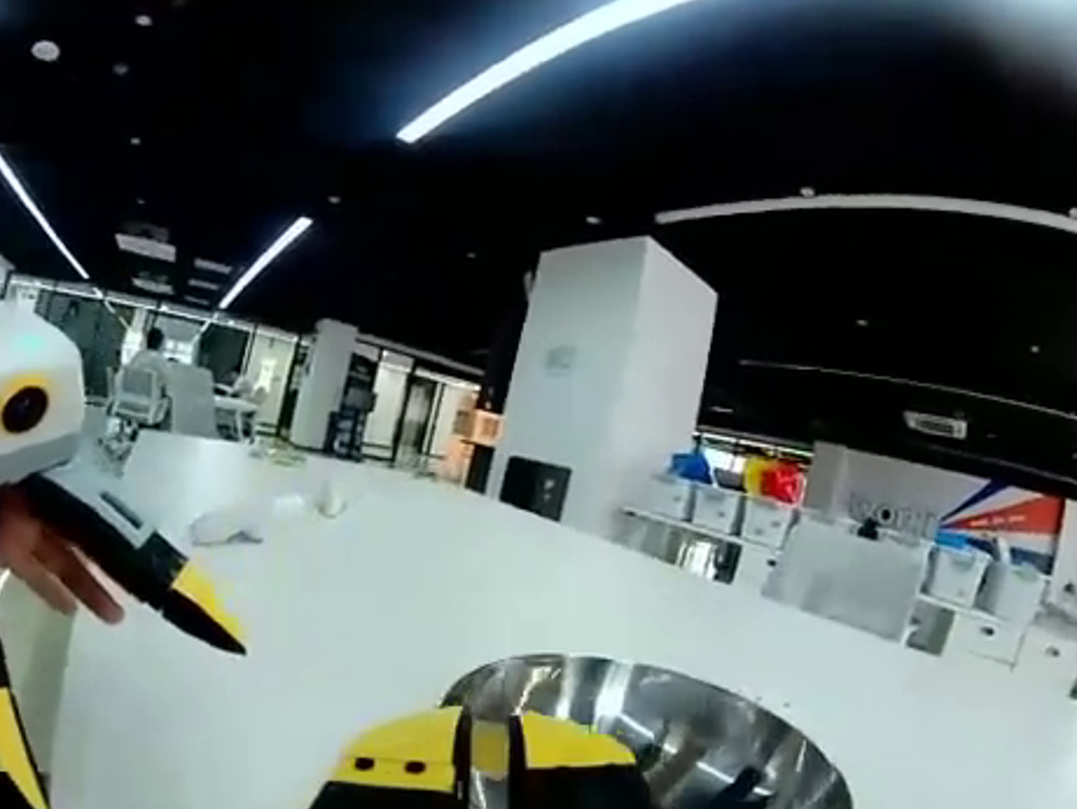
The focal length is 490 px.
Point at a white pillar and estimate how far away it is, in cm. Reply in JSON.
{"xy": [615, 344], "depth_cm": 299.5}
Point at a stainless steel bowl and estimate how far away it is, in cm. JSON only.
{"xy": [725, 763], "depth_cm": 20.3}
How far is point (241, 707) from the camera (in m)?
0.274
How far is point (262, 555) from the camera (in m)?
0.582
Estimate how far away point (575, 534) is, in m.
1.372
